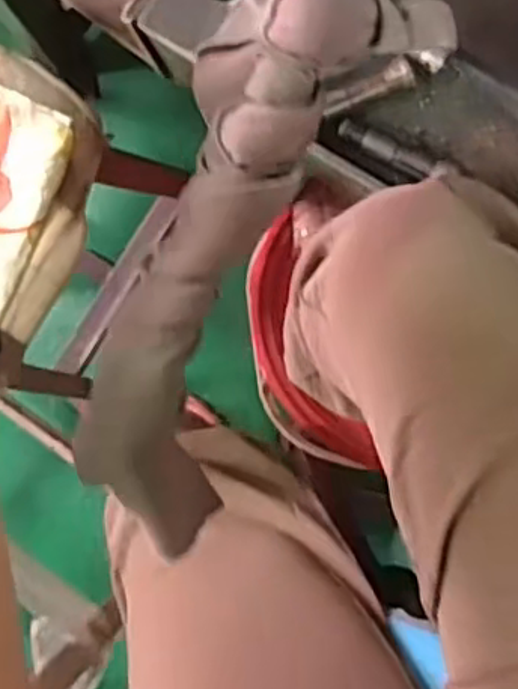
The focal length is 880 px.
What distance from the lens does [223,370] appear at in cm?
122.5

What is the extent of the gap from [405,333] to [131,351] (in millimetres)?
147

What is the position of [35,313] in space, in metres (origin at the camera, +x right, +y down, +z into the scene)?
(-0.145, -0.020, 0.562)

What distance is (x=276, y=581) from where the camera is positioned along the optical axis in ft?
1.860

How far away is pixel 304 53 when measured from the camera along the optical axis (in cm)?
31.0

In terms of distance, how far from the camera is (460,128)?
0.548m

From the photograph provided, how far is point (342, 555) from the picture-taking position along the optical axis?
0.595 m

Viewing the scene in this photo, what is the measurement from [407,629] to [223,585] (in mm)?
108

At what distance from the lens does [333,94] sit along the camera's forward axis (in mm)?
531

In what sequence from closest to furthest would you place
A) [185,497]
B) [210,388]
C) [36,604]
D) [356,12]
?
[356,12]
[185,497]
[36,604]
[210,388]

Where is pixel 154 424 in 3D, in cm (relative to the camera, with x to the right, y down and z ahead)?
(-3.9, 2.9, 33.2)

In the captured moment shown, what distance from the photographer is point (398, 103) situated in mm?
539

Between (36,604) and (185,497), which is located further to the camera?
(36,604)

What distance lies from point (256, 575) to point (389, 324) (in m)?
0.216

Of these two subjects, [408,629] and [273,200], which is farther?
[408,629]

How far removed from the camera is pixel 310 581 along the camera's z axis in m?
0.570

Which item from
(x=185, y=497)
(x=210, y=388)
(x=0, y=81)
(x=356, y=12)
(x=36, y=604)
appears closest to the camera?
(x=356, y=12)

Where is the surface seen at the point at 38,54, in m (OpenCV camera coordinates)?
(-0.289, -0.381, 1.094)

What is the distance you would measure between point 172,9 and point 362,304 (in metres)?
0.221

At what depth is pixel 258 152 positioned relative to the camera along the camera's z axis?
31.8 centimetres

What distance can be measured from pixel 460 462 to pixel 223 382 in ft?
2.719

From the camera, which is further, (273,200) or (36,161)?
(36,161)

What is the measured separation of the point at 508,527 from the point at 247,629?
0.630ft
